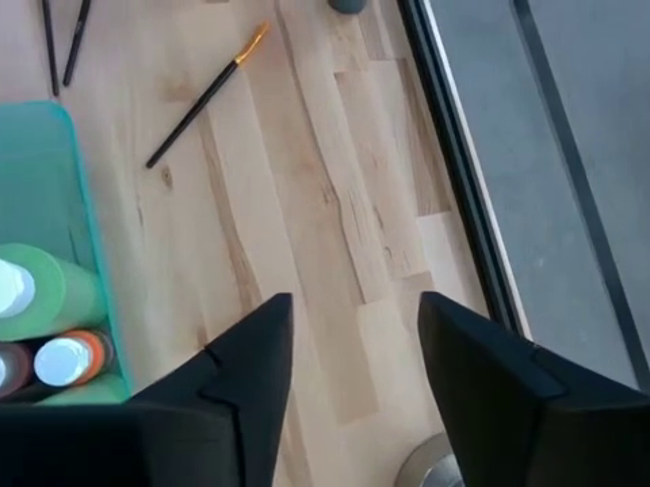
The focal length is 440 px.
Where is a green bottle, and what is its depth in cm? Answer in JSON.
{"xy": [23, 295], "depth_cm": 20.5}
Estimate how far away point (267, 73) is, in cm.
42.8
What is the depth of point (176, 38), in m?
0.409
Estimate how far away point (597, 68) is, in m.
1.762
